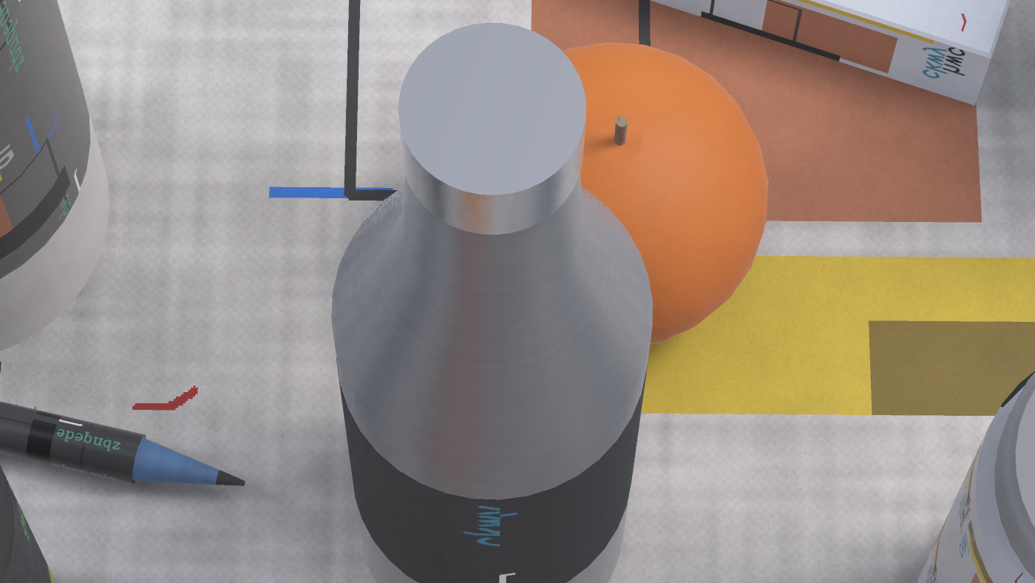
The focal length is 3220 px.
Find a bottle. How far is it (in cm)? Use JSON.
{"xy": [491, 331], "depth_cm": 56.1}
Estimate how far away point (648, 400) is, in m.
0.740
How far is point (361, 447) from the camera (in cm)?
62.6
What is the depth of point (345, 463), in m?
0.734
